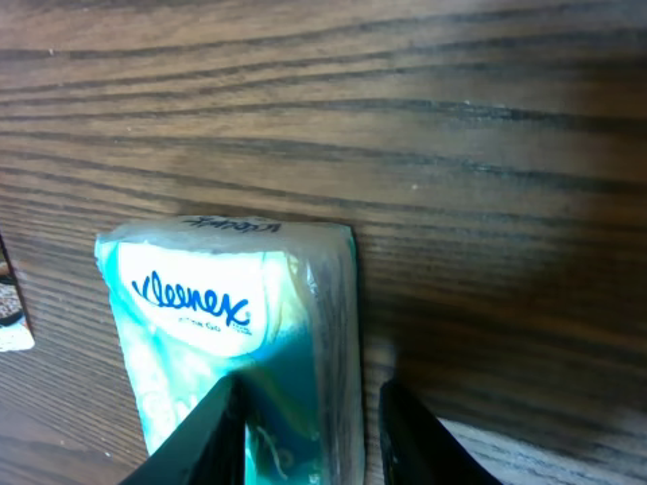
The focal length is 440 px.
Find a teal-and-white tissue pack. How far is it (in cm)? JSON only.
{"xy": [235, 287], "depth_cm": 8.4}
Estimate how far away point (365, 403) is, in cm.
10.5
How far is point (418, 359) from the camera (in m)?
0.095
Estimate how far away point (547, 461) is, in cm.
8.8
